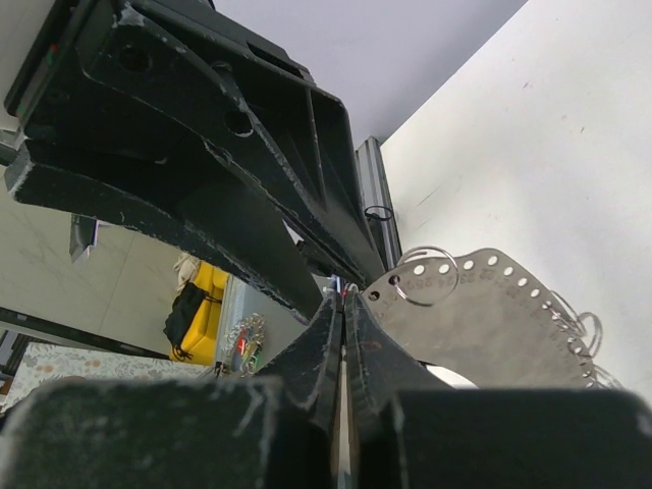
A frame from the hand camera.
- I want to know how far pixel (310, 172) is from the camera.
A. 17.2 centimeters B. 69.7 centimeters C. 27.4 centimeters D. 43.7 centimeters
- A
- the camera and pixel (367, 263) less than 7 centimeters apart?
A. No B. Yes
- A
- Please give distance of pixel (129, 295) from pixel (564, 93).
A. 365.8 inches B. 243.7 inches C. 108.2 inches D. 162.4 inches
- C
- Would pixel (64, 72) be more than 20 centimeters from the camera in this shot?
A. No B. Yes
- A
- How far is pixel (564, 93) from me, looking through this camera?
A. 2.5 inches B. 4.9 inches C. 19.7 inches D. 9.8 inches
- C
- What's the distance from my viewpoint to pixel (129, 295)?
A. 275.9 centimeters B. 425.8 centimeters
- A
